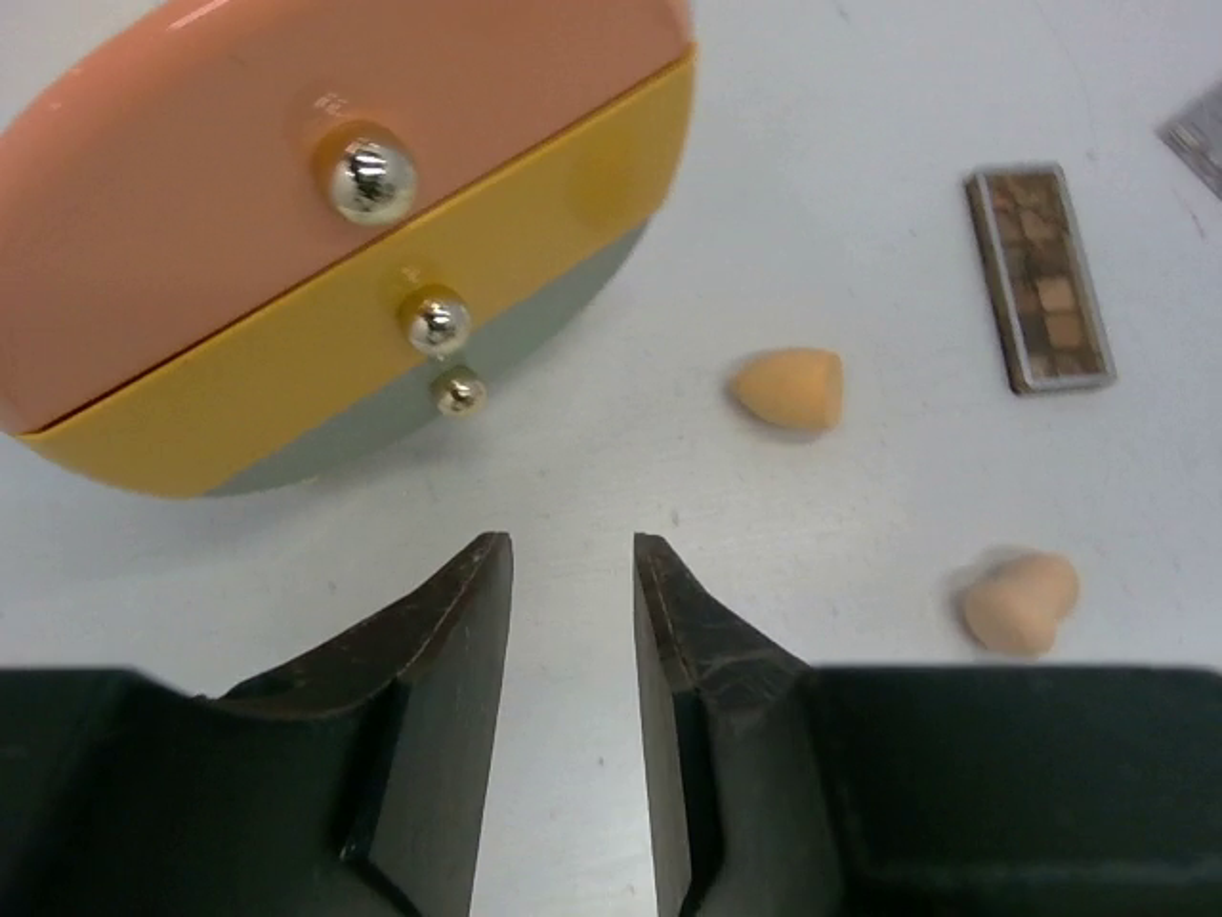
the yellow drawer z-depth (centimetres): 22.3
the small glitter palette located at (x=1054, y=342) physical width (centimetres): 5.5
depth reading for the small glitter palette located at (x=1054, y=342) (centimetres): 39.5
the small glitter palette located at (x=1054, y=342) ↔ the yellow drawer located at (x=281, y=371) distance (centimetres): 38.0
